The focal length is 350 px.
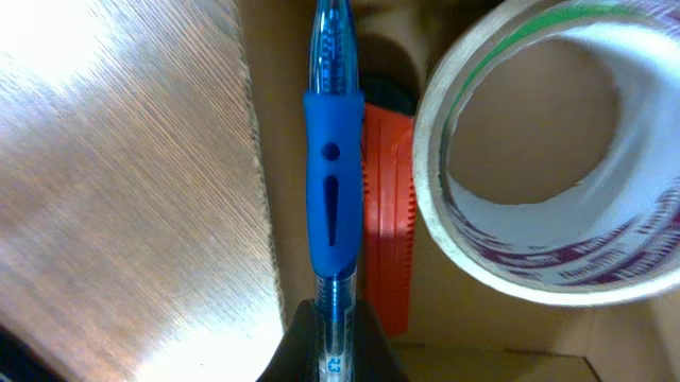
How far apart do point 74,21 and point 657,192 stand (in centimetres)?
26.7

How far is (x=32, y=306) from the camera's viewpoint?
0.26 metres

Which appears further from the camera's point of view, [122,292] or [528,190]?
[122,292]

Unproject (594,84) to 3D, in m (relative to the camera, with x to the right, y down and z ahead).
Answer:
(0.109, -0.045, 0.145)

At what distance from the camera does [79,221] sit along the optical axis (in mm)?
222

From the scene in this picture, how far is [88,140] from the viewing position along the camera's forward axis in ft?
0.65

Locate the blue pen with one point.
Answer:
(330, 202)

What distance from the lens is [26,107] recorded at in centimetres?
19.8

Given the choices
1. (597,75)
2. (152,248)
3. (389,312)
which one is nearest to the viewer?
(597,75)

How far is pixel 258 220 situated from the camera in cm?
19.8

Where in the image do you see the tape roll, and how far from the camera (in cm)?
(510, 266), 11.6 cm

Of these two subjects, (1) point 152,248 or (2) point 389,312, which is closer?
(2) point 389,312

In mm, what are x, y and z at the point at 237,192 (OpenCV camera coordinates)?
(-56, 2, 194)

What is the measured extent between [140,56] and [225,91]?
4.8 centimetres

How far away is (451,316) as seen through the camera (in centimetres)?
19.5

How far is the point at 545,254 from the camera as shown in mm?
125

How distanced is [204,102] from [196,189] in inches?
1.99

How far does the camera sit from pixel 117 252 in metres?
0.23

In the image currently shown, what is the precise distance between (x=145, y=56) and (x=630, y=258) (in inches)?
8.69
